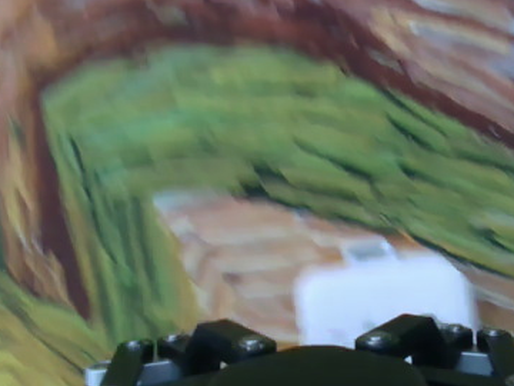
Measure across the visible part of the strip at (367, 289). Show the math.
True size ~ 7.1 cm
Edges: (292, 300), (464, 277)
Size in the image = sqrt((464 - 292)**2 + (300 - 277)**2) = 174 px
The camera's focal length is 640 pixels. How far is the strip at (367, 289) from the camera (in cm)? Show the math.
Depth = focal length * true size / size in the image = 640 * 7.1 / 174 = 26.1 cm
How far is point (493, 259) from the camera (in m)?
0.30
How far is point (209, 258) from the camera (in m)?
0.29
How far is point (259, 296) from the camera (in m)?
0.29
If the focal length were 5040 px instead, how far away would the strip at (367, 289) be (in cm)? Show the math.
Depth = focal length * true size / size in the image = 5040 * 7.1 / 174 = 205.7 cm
